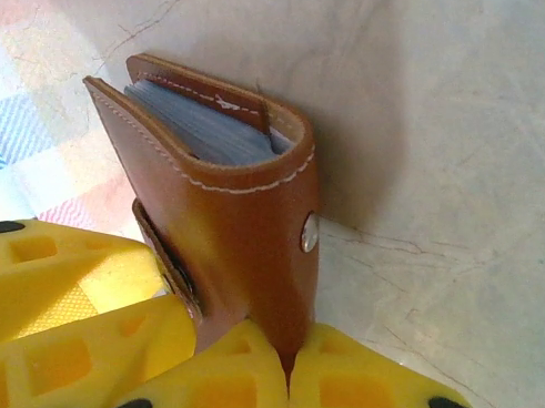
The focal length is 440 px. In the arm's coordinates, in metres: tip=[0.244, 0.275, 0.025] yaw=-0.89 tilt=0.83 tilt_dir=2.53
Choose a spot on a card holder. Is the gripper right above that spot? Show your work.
Card holder: pixel (231, 226)
Going straight down, the gripper lands at: (338, 306)
Error right in the image: about -0.005 m
Error up in the image: about 0.038 m
Image right, in the arm's axes = (cos(yaw), sin(yaw)) = (cos(-0.89), sin(-0.89)) = (0.629, -0.777)
Image up, in the arm's axes = (-sin(yaw), cos(yaw)) = (0.777, 0.629)
Move = error right * image right + error up * image up = -0.005 * (0.629, -0.777) + 0.038 * (0.777, 0.629) = (0.026, 0.028) m
Target = tip + move = (0.244, 0.275) + (0.026, 0.028) = (0.270, 0.303) m
Distance to move = sqrt(0.026^2 + 0.028^2) = 0.038 m
Lined up (within 0.02 m)? 0.038 >= 0.02, so no
